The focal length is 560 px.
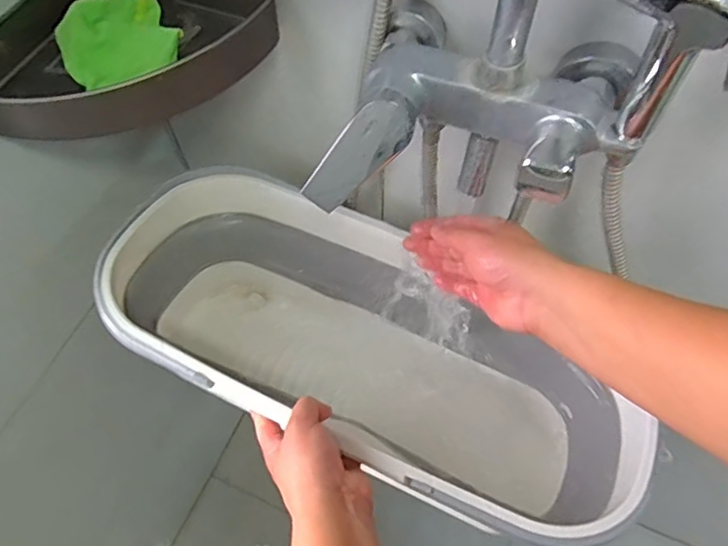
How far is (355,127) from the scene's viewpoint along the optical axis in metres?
0.411

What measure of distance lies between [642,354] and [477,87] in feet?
0.698

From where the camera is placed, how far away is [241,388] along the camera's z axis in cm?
49.5

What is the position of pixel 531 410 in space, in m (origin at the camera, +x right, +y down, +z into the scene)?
(0.191, 0.158, 0.654)

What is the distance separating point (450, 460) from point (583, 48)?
449 millimetres

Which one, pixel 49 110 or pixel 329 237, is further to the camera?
pixel 329 237

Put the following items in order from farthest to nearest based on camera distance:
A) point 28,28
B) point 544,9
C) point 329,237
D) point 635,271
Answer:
point 329,237 > point 635,271 > point 28,28 > point 544,9

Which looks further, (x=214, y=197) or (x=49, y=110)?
(x=214, y=197)

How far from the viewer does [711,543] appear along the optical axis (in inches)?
51.82

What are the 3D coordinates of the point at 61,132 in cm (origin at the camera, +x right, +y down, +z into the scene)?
(-25.4, -11.8, 45.4)

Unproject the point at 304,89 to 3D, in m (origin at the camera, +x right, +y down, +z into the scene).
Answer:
(-0.064, -0.196, 0.593)

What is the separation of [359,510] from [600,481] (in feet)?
0.869

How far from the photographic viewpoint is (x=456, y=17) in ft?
1.481

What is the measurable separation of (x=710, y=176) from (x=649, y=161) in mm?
49

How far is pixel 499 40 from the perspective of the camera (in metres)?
0.381

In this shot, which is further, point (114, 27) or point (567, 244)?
point (567, 244)

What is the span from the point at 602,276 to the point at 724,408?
10.9 cm

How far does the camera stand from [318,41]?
20.75 inches

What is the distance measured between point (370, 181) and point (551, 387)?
1.064 feet

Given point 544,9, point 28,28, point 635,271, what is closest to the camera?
point 544,9

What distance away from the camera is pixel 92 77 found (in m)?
0.481

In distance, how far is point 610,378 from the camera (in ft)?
1.295

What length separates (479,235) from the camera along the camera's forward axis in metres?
0.460
